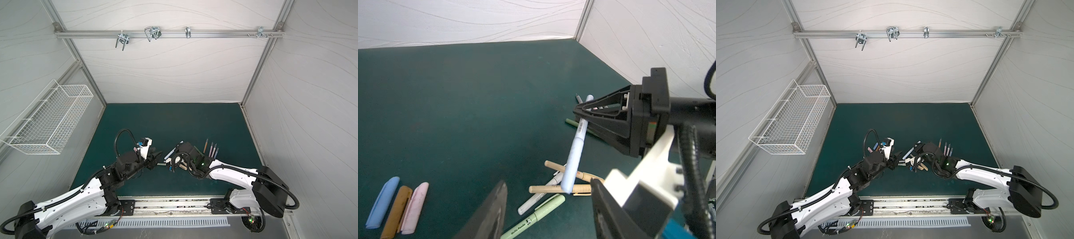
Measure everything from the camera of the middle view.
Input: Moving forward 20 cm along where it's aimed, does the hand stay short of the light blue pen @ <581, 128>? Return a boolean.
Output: false
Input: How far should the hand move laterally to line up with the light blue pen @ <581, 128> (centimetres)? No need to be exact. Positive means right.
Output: 5
